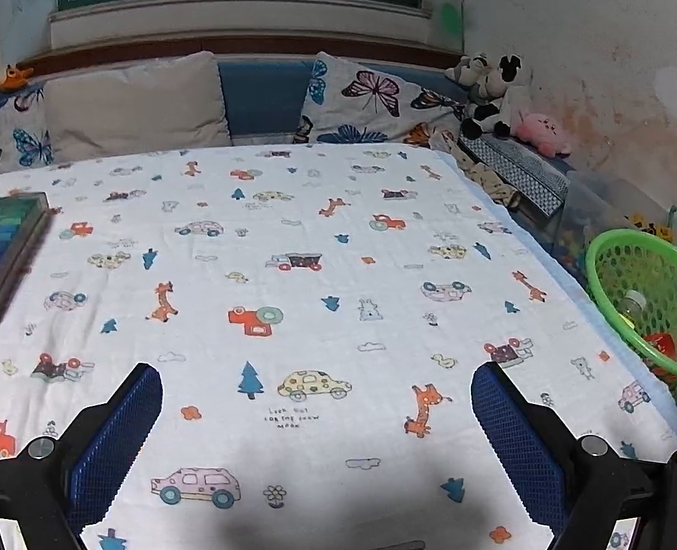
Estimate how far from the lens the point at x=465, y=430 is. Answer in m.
approximately 0.254 metres
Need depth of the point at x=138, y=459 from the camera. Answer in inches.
approximately 8.1 inches
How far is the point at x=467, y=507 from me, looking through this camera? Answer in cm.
approximately 20.7 centimetres
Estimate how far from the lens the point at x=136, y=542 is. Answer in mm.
approximately 162 millimetres
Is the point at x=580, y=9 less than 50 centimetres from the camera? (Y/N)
N
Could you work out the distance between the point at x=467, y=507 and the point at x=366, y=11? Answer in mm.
approximately 2158 millimetres
